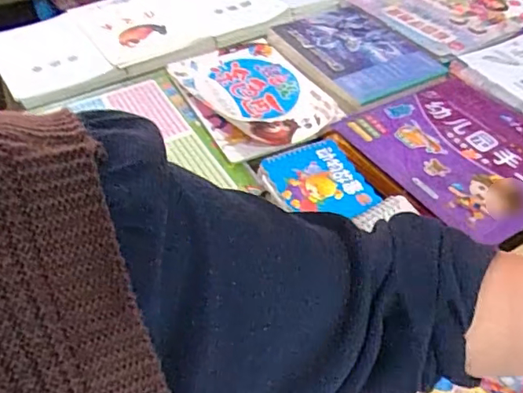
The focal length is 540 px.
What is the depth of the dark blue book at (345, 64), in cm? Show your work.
Opposite edges: (268, 35), (446, 72)
Physical span ≈ 34.1 cm
Apparent span = √((446 - 268)² + (72 - 35)²) = 182 px
Depth = focal length · physical span / apparent span = 540 · 34.1 / 182 = 101.2 cm
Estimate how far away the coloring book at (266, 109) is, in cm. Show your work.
Opposite edges: (167, 66), (344, 115)
Physical span ≈ 31.8 cm
Apparent span = √((344 - 167)² + (115 - 66)²) = 184 px
Depth = focal length · physical span / apparent span = 540 · 31.8 / 184 = 93.3 cm
